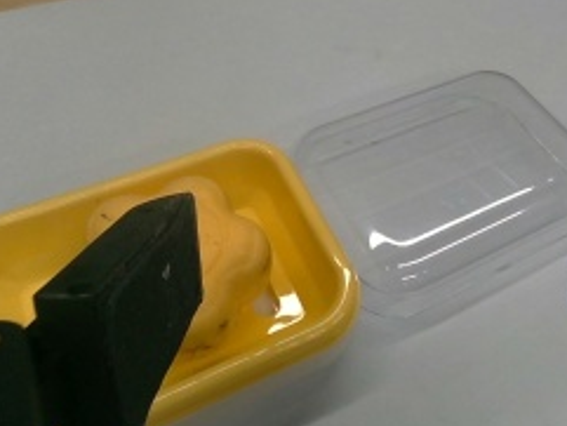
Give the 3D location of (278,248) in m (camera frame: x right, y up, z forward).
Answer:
(-0.002, -0.022, 0.319)

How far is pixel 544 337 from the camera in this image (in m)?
0.294

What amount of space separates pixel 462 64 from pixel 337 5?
12.8cm

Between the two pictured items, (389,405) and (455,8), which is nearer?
(389,405)

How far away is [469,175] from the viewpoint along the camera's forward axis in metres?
0.363

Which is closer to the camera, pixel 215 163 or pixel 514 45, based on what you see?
pixel 215 163

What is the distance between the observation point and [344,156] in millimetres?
372

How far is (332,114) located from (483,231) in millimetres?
144

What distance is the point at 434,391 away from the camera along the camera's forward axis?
0.916 feet

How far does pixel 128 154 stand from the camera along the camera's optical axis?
1.179 ft

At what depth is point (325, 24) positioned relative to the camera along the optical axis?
17.68 inches

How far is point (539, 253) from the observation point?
1.070 ft

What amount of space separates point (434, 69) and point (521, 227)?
16.1 cm

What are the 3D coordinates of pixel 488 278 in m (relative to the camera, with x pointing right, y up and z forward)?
(0.131, -0.042, 0.317)

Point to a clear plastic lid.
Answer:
(452, 180)

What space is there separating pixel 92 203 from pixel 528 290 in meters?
0.267

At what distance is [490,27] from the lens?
1.477 ft
